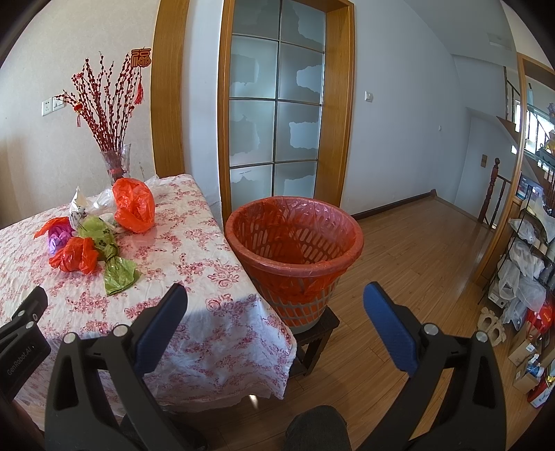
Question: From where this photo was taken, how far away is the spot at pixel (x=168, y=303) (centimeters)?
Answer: Around 8.6 cm

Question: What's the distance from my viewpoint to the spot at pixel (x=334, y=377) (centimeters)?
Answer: Around 74.9 cm

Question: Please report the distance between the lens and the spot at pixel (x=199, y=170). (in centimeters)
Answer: Around 111.8 cm

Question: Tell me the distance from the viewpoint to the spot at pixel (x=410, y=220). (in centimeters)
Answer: Around 216.3 cm

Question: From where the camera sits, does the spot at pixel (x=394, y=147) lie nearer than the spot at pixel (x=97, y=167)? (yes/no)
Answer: No

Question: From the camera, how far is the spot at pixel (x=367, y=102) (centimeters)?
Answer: Around 146.6 cm

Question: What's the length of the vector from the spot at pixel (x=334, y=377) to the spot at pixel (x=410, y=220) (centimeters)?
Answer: Around 208.6 cm

